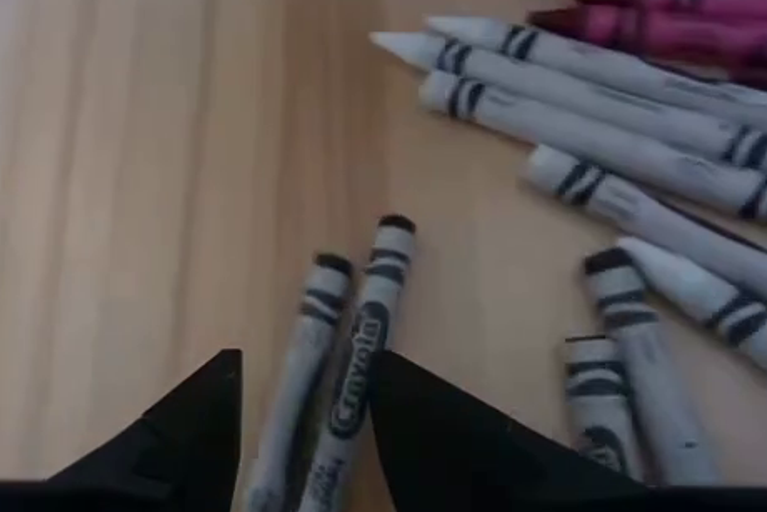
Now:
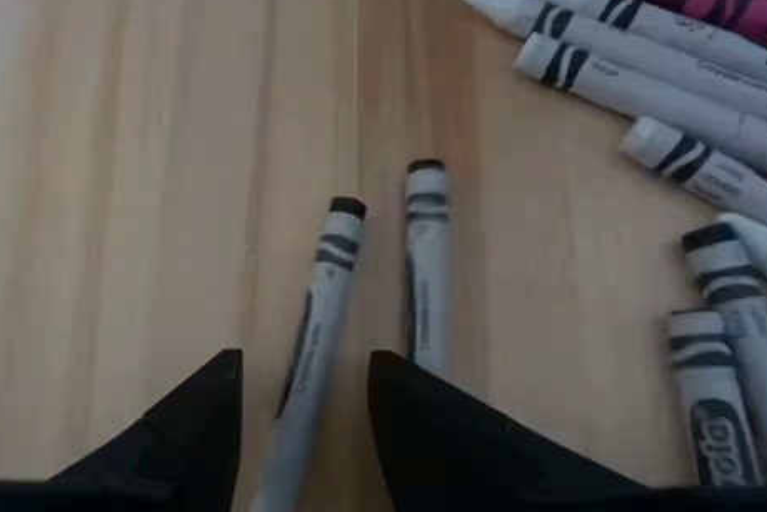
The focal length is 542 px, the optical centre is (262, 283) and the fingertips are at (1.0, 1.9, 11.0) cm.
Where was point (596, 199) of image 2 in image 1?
[500, 225]
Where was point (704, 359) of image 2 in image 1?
[590, 388]
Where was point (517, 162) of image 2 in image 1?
[424, 192]
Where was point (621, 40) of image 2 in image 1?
[519, 71]
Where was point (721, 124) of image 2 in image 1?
[616, 147]
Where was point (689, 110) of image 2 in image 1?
[585, 135]
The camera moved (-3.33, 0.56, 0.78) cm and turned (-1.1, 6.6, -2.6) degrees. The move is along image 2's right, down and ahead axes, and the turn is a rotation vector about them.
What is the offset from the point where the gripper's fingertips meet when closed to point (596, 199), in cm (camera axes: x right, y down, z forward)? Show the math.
In image 1: (500, 225)
Lens distortion: small
Without the rotation = (500, 225) rotated by (1.1, -6.6, 2.6) degrees = (432, 226)
Shift in x = 432 − 596 = -164 px
Pixels from centre = 432 − 262 = 170 px
Depth = (focal length × move right − pixels from centre × move ahead) ÷ shift = (542 × (-3.33) − 170 × 0.78) ÷ (-164) = (-1804.86 − 132.6) ÷ (-164) = -1937.46 ÷ (-164) = 11.8 cm
Right of the camera = (x − centre x) × depth ÷ focal length = (596 − 262) × 11.8 ÷ 542 = 7.3 cm
Down from the camera = (y − centre y) × depth ÷ focal length = (199 − 283) × 11.8 ÷ 542 = -1.8 cm
Offset = (right, down, depth) − fingertips = (7.3, -1.8, 11.8) − (1.0, 1.9, 11.0) = (6.3, -3.7, 0.8) cm
Would closing now pinch that exact spot? no
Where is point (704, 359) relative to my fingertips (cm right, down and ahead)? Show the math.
In image 1: (590, 388)
Lens distortion: small
Without the rotation = (590, 388) rotated by (1.1, -6.6, 2.6) degrees = (505, 384)
Shift in x = 505 − 704 = -199 px
Pixels from centre = 505 − 262 = 243 px
Depth = (focal length × move right − pixels from centre × move ahead) ÷ shift = (542 × (-3.33) − 243 × 0.78) ÷ (-199) = (-1804.86 − 189.54) ÷ (-199) = -1994.4 ÷ (-199) = 10.0 cm
Right of the camera = (x − centre x) × depth ÷ focal length = (704 − 262) × 10.0 ÷ 542 = 8.2 cm
Down from the camera = (y − centre y) × depth ÷ focal length = (359 − 283) × 10.0 ÷ 542 = 1.4 cm
Offset = (right, down, depth) − fingertips = (8.2, 1.4, 10.0) − (1.0, 1.9, 11.0) = (7.2, -0.5, -1.0) cm
Would closing now pinch that exact spot? no
